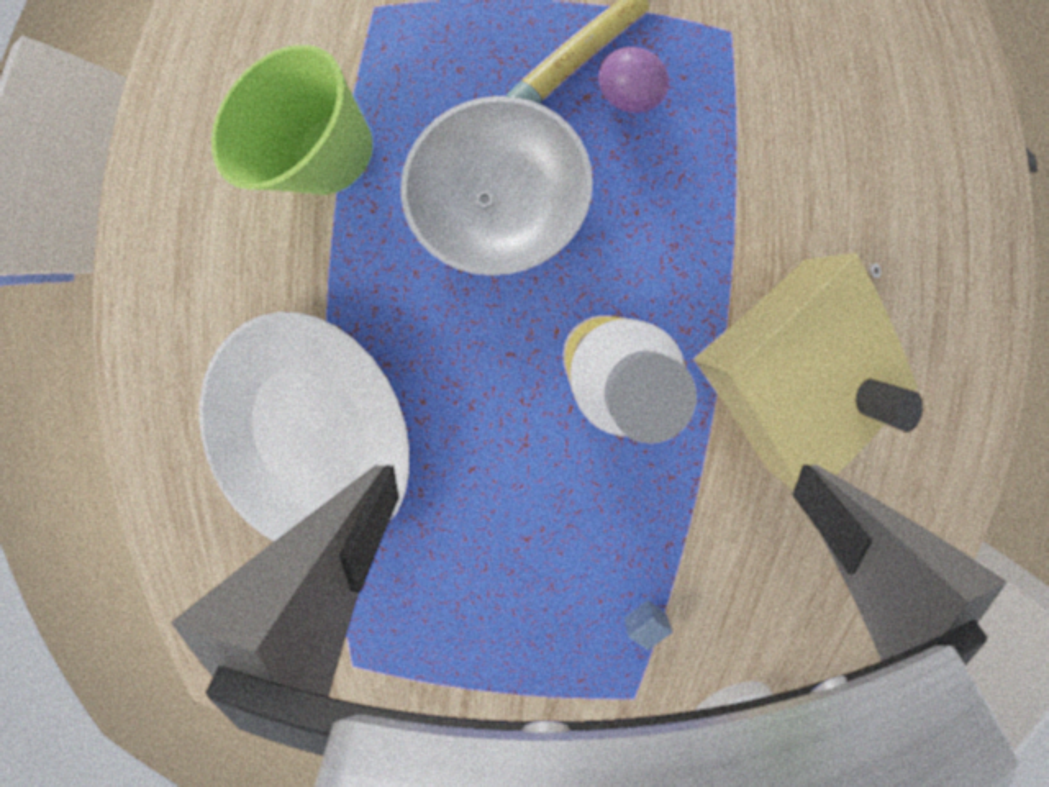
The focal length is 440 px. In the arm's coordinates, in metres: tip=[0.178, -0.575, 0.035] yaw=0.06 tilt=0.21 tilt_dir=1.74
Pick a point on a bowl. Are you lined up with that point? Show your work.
Bowl: at (504, 166)
Going straight down, the gripper lands at: (583, 407)
Offset right in the image ≈ -0.042 m
Offset up in the image ≈ 0.129 m
Image right, in the arm's axes = (cos(yaw), sin(yaw)) = (cos(0.06), sin(0.06)) = (0.998, 0.060)
Image up, in the arm's axes = (-sin(yaw), cos(yaw)) = (-0.060, 0.998)
Move = offset right * image right + offset up * image up = -0.042 * (0.998, 0.060) + 0.129 * (-0.060, 0.998) = (-0.050, 0.126) m
Target = tip + move = (0.178, -0.575) + (-0.050, 0.126) = (0.128, -0.449) m
Distance to move = sqrt((-0.050)^2 + 0.126^2) = 0.136 m
Lined up (within 0.02 m)? 0.136 >= 0.02, so no
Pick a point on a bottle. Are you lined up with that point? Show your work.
Bottle: at (635, 384)
Going straight down, the gripper lands at: (583, 407)
Offset right in the image ≈ 0.013 m
Offset up in the image ≈ 0.016 m
Image right, in the arm's axes = (cos(yaw), sin(yaw)) = (cos(0.06), sin(0.06)) = (0.998, 0.060)
Image up, in the arm's axes = (-sin(yaw), cos(yaw)) = (-0.060, 0.998)
Move = offset right * image right + offset up * image up = 0.013 * (0.998, 0.060) + 0.016 * (-0.060, 0.998) = (0.012, 0.017) m
Target = tip + move = (0.178, -0.575) + (0.012, 0.017) = (0.190, -0.558) m
Distance to move = sqrt(0.012^2 + 0.017^2) = 0.021 m
Lined up (within 0.02 m)? 0.021 >= 0.02, so no
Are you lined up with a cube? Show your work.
Cube: at (648, 625)
Going straight down, the gripper lands at: (583, 407)
Offset right in the image ≈ 0.064 m
Offset up in the image ≈ -0.178 m
Image right, in the arm's axes = (cos(yaw), sin(yaw)) = (cos(0.06), sin(0.06)) = (0.998, 0.060)
Image up, in the arm's axes = (-sin(yaw), cos(yaw)) = (-0.060, 0.998)
Move = offset right * image right + offset up * image up = 0.064 * (0.998, 0.060) + (-0.178) * (-0.060, 0.998) = (0.075, -0.174) m
Target = tip + move = (0.178, -0.575) + (0.075, -0.174) = (0.253, -0.749) m
Distance to move = sqrt(0.075^2 + (-0.174)^2) = 0.189 m
Lined up (within 0.02 m)? 0.189 >= 0.02, so no
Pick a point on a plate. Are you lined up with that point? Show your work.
Plate: at (295, 418)
Going straight down, the gripper lands at: (583, 407)
Offset right in the image ≈ -0.190 m
Offset up in the image ≈ -0.034 m
Image right, in the arm's axes = (cos(yaw), sin(yaw)) = (cos(0.06), sin(0.06)) = (0.998, 0.060)
Image up, in the arm's axes = (-sin(yaw), cos(yaw)) = (-0.060, 0.998)
Move = offset right * image right + offset up * image up = -0.190 * (0.998, 0.060) + (-0.034) * (-0.060, 0.998) = (-0.188, -0.045) m
Target = tip + move = (0.178, -0.575) + (-0.188, -0.045) = (-0.010, -0.620) m
Distance to move = sqrt((-0.188)^2 + (-0.045)^2) = 0.193 m
Lined up (within 0.02 m)? 0.193 >= 0.02, so no
